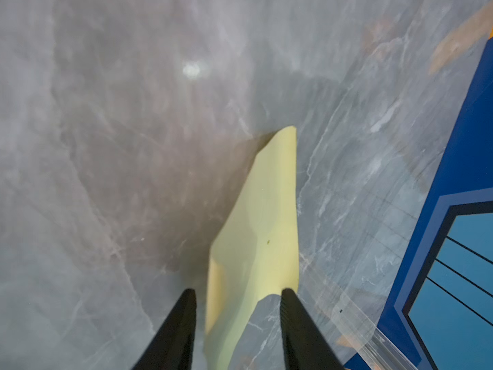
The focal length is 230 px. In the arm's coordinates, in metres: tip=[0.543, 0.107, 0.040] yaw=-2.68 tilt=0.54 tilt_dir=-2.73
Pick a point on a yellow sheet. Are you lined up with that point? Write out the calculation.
Yellow sheet: at (253, 253)
Spot straight below the gripper: (218, 263)
Offset right in the image ≈ 0.020 m
Offset up in the image ≈ -0.003 m
Image right, in the arm's axes = (cos(yaw), sin(yaw)) = (cos(-2.68), sin(-2.68)) = (-0.895, -0.445)
Image up, in the arm's axes = (-sin(yaw), cos(yaw)) = (0.445, -0.895)
Move = offset right × image right + offset up × image up = 0.020 × (-0.895, -0.445) + (-0.003) × (0.445, -0.895) = (-0.019, -0.006) m
Goal = tip + move = (0.543, 0.107) + (-0.019, -0.006) = (0.524, 0.101) m
Length of the move = √((-0.019)² + (-0.006)²) = 0.01992 m
Lined up (within 0.02 m)? 0.01992 < 0.02, so yes
